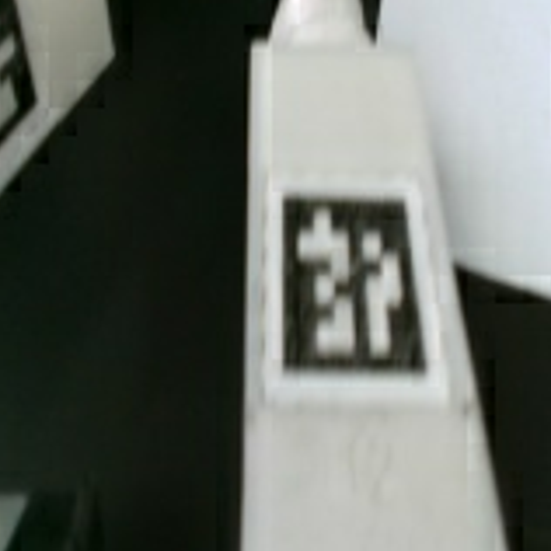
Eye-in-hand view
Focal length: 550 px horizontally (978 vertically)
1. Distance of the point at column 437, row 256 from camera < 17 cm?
Yes
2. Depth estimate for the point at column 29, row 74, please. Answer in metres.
Close to 0.127 m.
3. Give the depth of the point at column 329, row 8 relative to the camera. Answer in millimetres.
Close to 116 mm.
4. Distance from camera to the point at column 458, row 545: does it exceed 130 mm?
No
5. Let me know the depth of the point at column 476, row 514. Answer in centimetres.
The camera is 6.4 cm from the point at column 476, row 514.
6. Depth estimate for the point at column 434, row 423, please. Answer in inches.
It's roughly 2.7 in from the lens.
